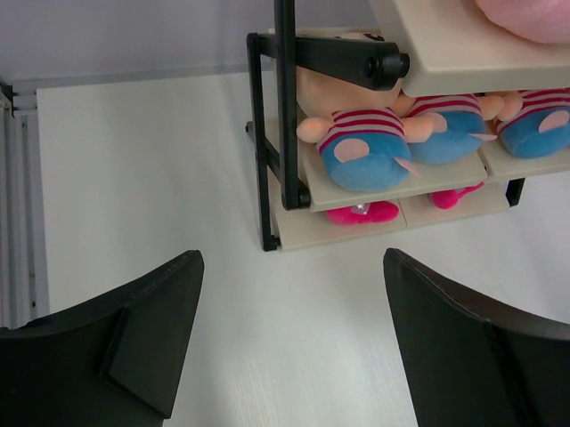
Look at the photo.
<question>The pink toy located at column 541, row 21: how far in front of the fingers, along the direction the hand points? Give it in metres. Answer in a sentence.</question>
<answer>The gripper's remaining advance to be level with the pink toy located at column 541, row 21 is 0.118 m.</answer>
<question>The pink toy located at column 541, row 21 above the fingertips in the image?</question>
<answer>Yes.</answer>
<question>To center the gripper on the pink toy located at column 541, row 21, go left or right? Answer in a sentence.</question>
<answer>Relative to the end effector, the pink toy located at column 541, row 21 falls on the right.</answer>
